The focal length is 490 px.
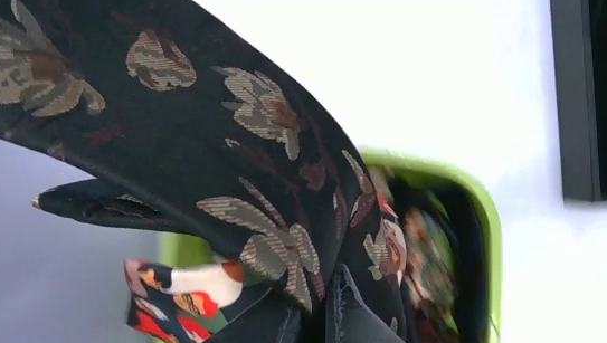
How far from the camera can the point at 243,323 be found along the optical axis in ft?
0.30

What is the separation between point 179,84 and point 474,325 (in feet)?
1.11

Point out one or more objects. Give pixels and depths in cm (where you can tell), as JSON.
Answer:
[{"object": "green tray", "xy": [489, 244], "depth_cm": 36.0}, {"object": "floral tie", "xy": [202, 154]}]

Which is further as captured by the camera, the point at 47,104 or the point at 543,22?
the point at 543,22

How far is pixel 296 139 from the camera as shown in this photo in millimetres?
125

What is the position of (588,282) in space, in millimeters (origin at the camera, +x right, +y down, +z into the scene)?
(260, 100, 414)

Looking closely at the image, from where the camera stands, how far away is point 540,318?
422mm

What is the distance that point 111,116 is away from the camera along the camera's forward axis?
10.3 centimetres

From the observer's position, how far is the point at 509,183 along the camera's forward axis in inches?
16.91

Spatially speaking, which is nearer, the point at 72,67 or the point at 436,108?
the point at 72,67

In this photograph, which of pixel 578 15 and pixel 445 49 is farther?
pixel 445 49

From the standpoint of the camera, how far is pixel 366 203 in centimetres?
15.0

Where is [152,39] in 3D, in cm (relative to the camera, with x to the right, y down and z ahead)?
(-3.3, -2.9, 11.4)

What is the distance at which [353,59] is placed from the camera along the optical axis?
46.0 cm

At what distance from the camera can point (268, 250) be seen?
10.6 centimetres

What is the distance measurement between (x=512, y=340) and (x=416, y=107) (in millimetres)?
235

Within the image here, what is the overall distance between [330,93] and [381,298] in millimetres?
336

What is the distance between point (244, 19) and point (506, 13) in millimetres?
243
